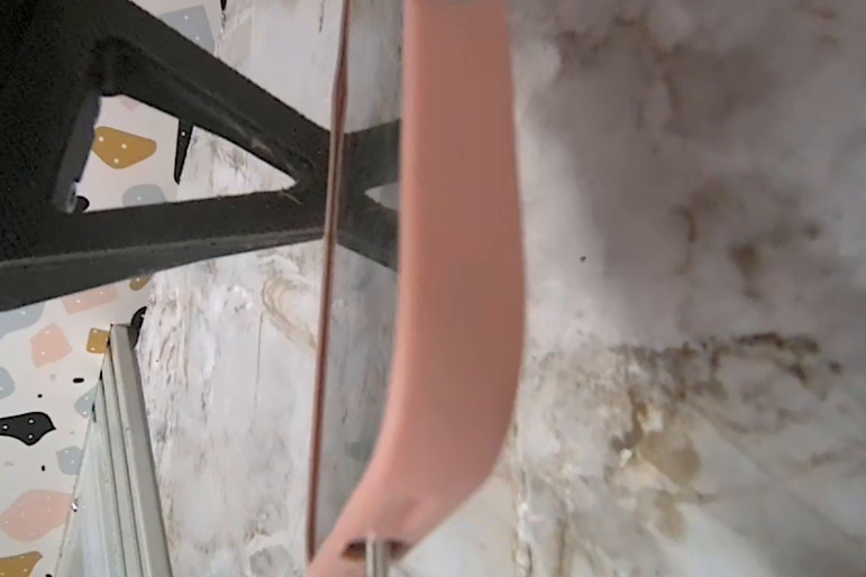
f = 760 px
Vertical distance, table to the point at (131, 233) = 8.0 centimetres.
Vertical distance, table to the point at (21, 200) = 9.8 centimetres.
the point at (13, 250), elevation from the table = 9.9 centimetres.
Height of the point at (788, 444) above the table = 0.0 centimetres.
